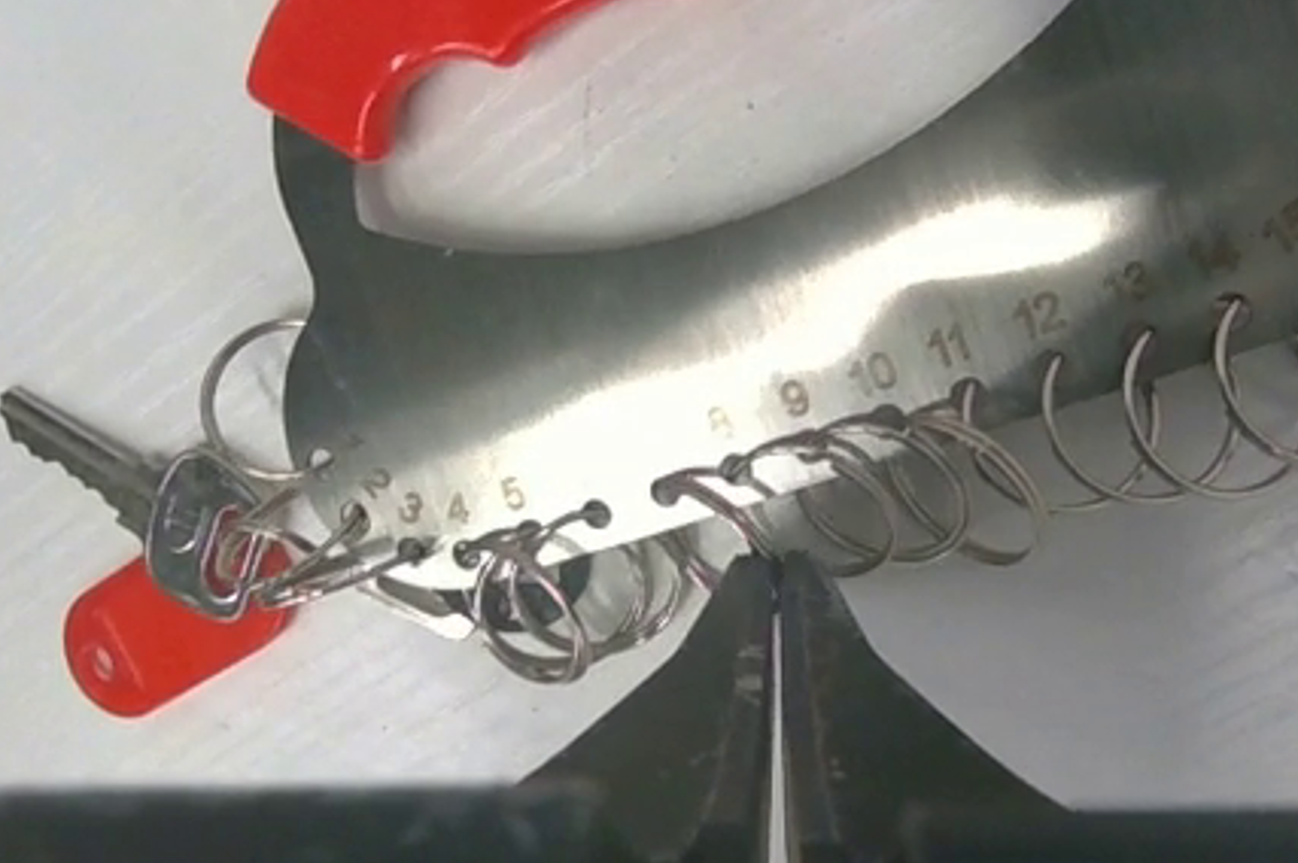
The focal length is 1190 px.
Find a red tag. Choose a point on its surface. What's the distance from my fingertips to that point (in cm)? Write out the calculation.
Where the fingertips would meet: at (776, 587), depth ~ 14.9 cm
Red tag: at (138, 645), depth ~ 18.3 cm
Ahead = object depth - fingertip depth = 18.3 - 14.9 = 3.4 cm
Right of the fingertips ~ -9.9 cm
Down from the fingertips ~ 1.3 cm
Distance = sqrt(ahead**2 + right**2 + down**2) = sqrt(3.4**2 + (-9.9)**2 + 1.3**2) = 10.5 cm
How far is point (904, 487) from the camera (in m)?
0.144
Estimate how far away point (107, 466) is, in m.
0.179
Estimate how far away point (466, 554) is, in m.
0.158
